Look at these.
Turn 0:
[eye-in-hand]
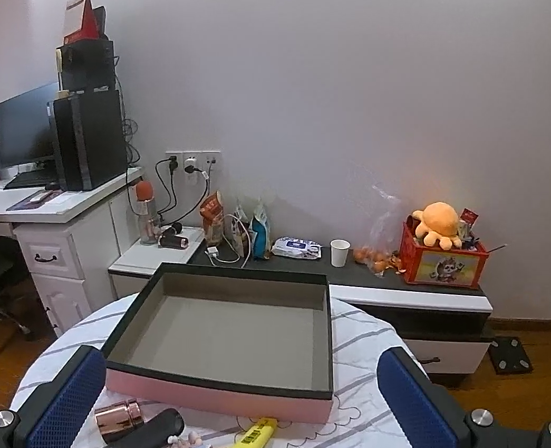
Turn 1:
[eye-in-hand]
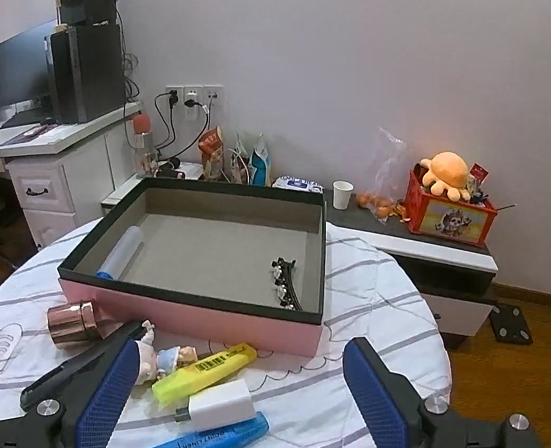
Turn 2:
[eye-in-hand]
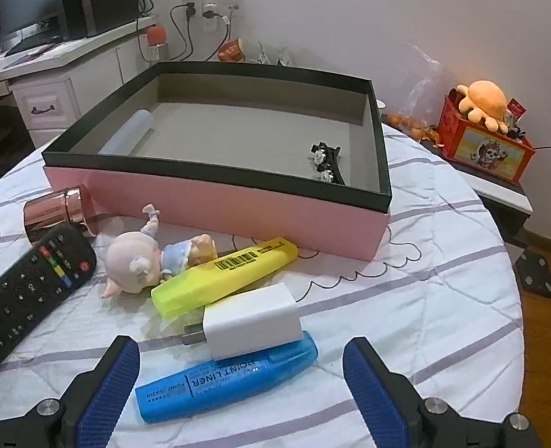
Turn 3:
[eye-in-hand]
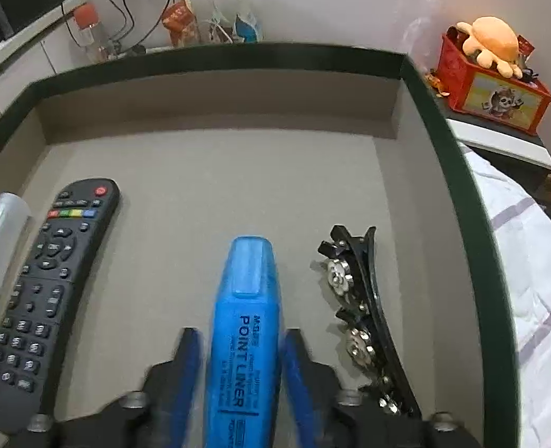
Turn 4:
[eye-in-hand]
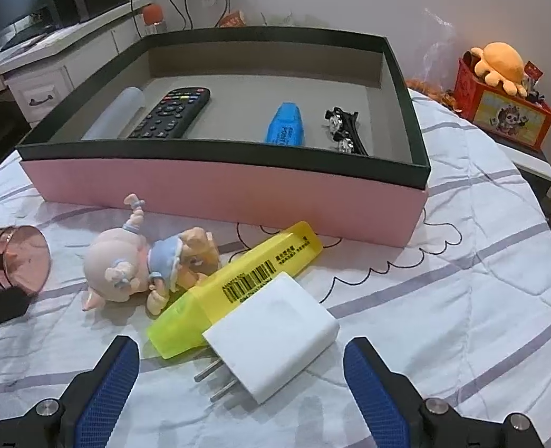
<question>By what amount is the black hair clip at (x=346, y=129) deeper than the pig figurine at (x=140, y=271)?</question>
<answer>Estimated 3.4in.</answer>
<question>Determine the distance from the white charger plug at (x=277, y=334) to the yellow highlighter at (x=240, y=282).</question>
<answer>That's roughly 1.4in.</answer>
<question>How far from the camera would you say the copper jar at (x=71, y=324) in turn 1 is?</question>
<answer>10.1in.</answer>
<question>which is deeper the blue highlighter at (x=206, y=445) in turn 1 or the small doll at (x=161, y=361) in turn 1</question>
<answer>Probably the small doll.</answer>
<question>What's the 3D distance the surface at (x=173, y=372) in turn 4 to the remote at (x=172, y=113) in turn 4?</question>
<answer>I get 8.2in.</answer>
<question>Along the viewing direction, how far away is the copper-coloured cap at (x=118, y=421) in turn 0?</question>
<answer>That's 10.4in.</answer>
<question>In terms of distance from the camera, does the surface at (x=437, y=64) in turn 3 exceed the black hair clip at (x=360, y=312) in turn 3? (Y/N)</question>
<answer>Y</answer>
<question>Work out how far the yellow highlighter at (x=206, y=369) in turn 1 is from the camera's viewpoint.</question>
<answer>That's 9.9in.</answer>
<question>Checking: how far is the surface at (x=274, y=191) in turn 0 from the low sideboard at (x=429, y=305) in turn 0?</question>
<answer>Just about 29.0in.</answer>
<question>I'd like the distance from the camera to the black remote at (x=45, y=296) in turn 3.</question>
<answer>4.8in.</answer>
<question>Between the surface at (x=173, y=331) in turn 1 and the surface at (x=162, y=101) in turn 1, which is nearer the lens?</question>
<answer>Closer: the surface at (x=173, y=331) in turn 1</answer>
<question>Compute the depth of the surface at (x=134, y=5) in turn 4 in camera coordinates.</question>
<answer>Close to 35.4in.</answer>
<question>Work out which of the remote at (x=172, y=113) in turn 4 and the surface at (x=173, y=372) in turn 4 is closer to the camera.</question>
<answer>The surface at (x=173, y=372) in turn 4 is nearer the lens.</answer>
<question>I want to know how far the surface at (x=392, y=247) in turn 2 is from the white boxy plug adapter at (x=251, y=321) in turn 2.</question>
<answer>roughly 5.4in</answer>
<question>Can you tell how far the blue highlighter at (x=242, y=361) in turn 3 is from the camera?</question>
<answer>Approximately 4.3in.</answer>
